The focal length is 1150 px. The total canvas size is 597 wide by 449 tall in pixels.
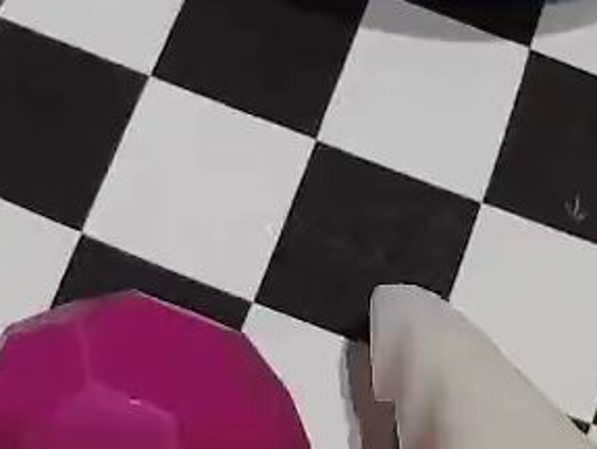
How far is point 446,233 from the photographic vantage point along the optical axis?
0.13 metres

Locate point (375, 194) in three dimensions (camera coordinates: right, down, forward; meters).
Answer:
(0.009, -0.003, 0.129)

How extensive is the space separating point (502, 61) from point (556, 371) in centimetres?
3.7

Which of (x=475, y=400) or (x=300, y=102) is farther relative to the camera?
(x=300, y=102)

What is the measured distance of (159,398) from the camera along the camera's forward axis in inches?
3.61

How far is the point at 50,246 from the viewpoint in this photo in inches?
4.92

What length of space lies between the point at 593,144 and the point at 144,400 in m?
0.07

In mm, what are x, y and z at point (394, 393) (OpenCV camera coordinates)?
(9, 17, 110)

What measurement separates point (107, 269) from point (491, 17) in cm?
5.4

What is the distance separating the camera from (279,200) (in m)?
0.13

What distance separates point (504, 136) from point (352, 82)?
0.02 meters

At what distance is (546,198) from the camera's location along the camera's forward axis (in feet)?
0.43

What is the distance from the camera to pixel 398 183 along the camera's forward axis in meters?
0.13

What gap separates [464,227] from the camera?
0.13 metres

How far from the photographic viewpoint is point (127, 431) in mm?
90

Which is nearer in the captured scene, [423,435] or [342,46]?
[423,435]

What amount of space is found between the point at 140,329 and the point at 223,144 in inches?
1.47

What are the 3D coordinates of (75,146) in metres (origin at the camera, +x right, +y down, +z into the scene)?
(-0.025, -0.009, 0.128)

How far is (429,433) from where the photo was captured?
9.9 cm
